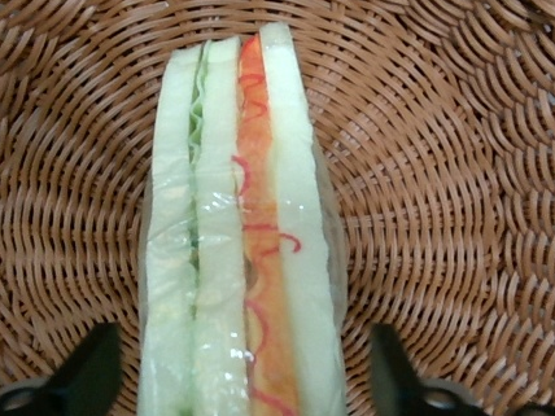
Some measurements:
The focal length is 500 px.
Query: Give me the range from the camera to the spot at (460, 197). Reply in plain English.
Result: That's 8.3 inches.
Query: Looking at this photo, what's the depth of the sandwich at (236, 276)? Reply in plain English.
Result: 5.1 inches.
